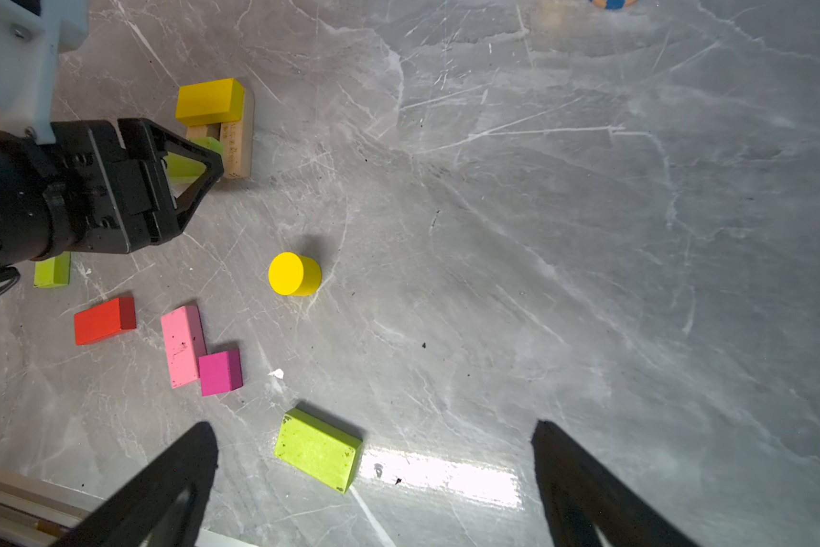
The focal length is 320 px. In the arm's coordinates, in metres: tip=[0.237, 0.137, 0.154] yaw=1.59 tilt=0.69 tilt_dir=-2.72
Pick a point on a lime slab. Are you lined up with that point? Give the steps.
Lime slab: at (317, 449)
Where the gripper would land if lowered straight down: (432, 363)
Offset right in the picture ≈ -0.082 m
Offset up in the picture ≈ -0.056 m
Picture right, in the arm's axes = (cos(yaw), sin(yaw)) = (cos(1.59), sin(1.59)) = (-0.019, 1.000)
Picture up, in the arm's axes = (-sin(yaw), cos(yaw)) = (-1.000, -0.019)
Move = offset right * picture right + offset up * picture up = -0.082 * (-0.019, 1.000) + (-0.056) * (-1.000, -0.019) = (0.058, -0.081) m
Goal = tip + move = (0.237, 0.137) + (0.058, -0.081) = (0.295, 0.056) m
Distance to move = sqrt(0.058^2 + (-0.081)^2) = 0.100 m
Lined up (within 0.02 m)? 0.100 >= 0.02, so no
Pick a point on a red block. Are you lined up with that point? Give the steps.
Red block: at (103, 321)
Where the gripper would land if lowered straight down: (432, 363)
Offset right in the picture ≈ -0.309 m
Offset up in the picture ≈ 0.026 m
Picture right, in the arm's axes = (cos(yaw), sin(yaw)) = (cos(1.59), sin(1.59)) = (-0.019, 1.000)
Picture up, in the arm's axes = (-sin(yaw), cos(yaw)) = (-1.000, -0.019)
Move = offset right * picture right + offset up * picture up = -0.309 * (-0.019, 1.000) + 0.026 * (-1.000, -0.019) = (-0.020, -0.309) m
Goal = tip + move = (0.237, 0.137) + (-0.020, -0.309) = (0.217, -0.172) m
Distance to move = sqrt((-0.020)^2 + (-0.309)^2) = 0.310 m
Lined up (within 0.02 m)? 0.310 >= 0.02, so no
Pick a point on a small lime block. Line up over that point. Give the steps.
Small lime block: at (53, 271)
Where the gripper would land if lowered straight down: (432, 363)
Offset right in the picture ≈ -0.391 m
Offset up in the picture ≈ 0.074 m
Picture right, in the arm's axes = (cos(yaw), sin(yaw)) = (cos(1.59), sin(1.59)) = (-0.019, 1.000)
Picture up, in the arm's axes = (-sin(yaw), cos(yaw)) = (-1.000, -0.019)
Move = offset right * picture right + offset up * picture up = -0.391 * (-0.019, 1.000) + 0.074 * (-1.000, -0.019) = (-0.067, -0.392) m
Goal = tip + move = (0.237, 0.137) + (-0.067, -0.392) = (0.170, -0.255) m
Distance to move = sqrt((-0.067)^2 + (-0.392)^2) = 0.398 m
Already lined up (within 0.02 m)? 0.398 >= 0.02, so no
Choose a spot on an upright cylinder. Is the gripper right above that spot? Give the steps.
Upright cylinder: at (294, 273)
Where the gripper would land if lowered straight down: (432, 363)
Offset right in the picture ≈ -0.095 m
Offset up in the picture ≈ 0.060 m
Picture right, in the arm's axes = (cos(yaw), sin(yaw)) = (cos(1.59), sin(1.59)) = (-0.019, 1.000)
Picture up, in the arm's axes = (-sin(yaw), cos(yaw)) = (-1.000, -0.019)
Move = offset right * picture right + offset up * picture up = -0.095 * (-0.019, 1.000) + 0.060 * (-1.000, -0.019) = (-0.058, -0.096) m
Goal = tip + move = (0.237, 0.137) + (-0.058, -0.096) = (0.179, 0.041) m
Distance to move = sqrt((-0.058)^2 + (-0.096)^2) = 0.112 m
Lined up (within 0.02 m)? 0.112 >= 0.02, so no
